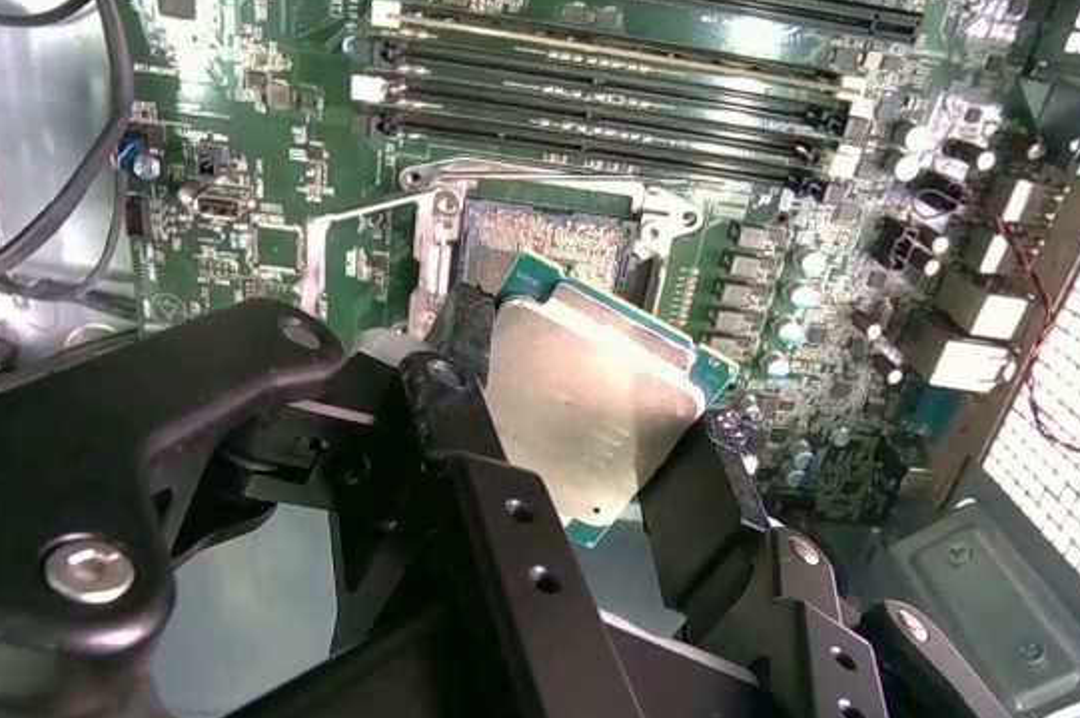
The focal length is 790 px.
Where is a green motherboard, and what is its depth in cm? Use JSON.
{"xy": [685, 128], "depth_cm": 25.4}
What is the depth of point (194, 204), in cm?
25.5
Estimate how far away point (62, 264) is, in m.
0.290
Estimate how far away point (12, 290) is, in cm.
29.1
